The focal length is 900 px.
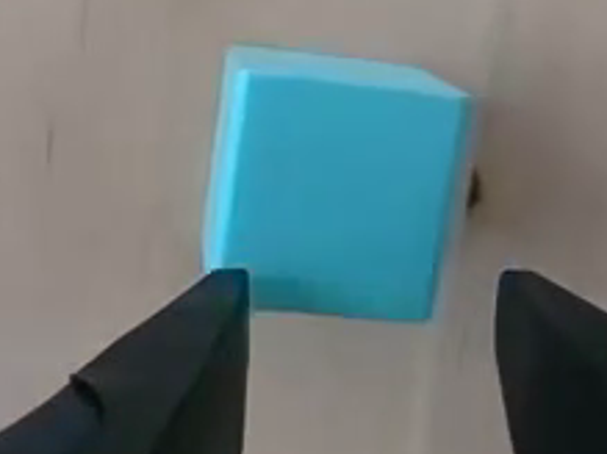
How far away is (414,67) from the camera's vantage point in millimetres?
141

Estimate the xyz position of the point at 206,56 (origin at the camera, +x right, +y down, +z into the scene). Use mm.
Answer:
(-15, -27, 138)

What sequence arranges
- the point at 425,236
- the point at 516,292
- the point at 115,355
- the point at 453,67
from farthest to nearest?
the point at 453,67 > the point at 425,236 > the point at 516,292 > the point at 115,355

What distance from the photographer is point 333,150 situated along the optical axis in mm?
120

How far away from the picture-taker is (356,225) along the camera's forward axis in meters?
0.122

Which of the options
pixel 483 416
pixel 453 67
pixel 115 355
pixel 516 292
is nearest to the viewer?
pixel 115 355

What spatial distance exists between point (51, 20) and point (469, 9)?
0.065 metres

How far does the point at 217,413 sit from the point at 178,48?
0.072 m

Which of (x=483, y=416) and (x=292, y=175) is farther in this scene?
(x=483, y=416)

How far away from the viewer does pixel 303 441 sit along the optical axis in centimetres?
16.1

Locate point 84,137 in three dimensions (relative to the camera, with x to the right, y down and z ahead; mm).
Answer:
(-34, -14, 139)

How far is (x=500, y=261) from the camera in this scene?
15.6 centimetres

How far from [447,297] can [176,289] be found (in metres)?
0.047

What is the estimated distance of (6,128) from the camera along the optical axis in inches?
5.39

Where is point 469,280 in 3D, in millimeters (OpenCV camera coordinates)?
(29, 9, 156)

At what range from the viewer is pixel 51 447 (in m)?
0.065

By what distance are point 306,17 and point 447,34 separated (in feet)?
0.076

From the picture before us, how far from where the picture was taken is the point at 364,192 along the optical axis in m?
0.121

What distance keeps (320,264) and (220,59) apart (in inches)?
1.50

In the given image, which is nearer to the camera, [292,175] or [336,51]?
[292,175]

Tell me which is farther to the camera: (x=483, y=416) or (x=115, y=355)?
(x=483, y=416)

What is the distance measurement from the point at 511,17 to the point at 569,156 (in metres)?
0.026

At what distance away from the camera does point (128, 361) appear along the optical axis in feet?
0.261
